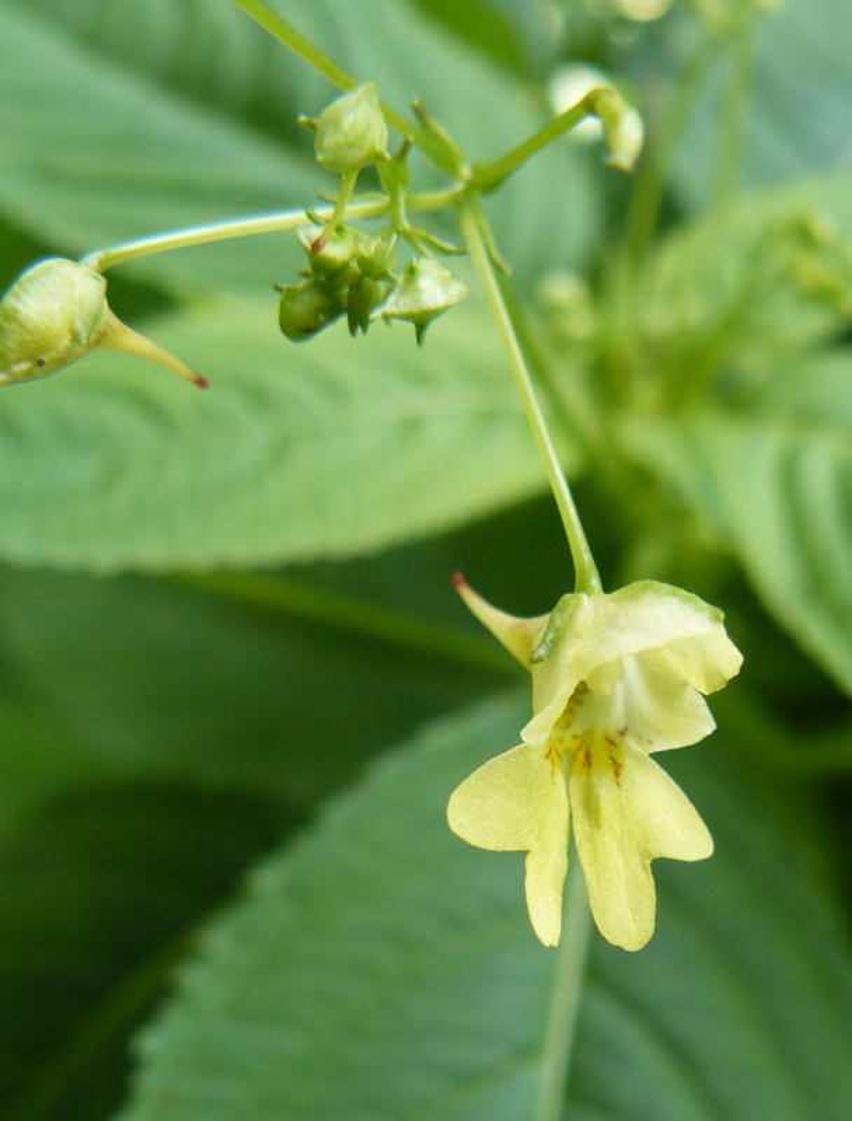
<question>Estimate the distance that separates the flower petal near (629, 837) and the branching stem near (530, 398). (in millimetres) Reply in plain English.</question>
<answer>They're about 14 millimeters apart.</answer>
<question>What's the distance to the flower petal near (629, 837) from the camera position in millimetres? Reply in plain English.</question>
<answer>Roughly 61 millimeters.</answer>
